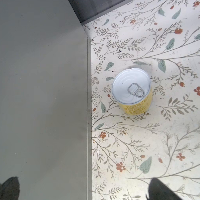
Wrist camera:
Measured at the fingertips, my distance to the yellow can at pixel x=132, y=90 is 20.7 centimeters.
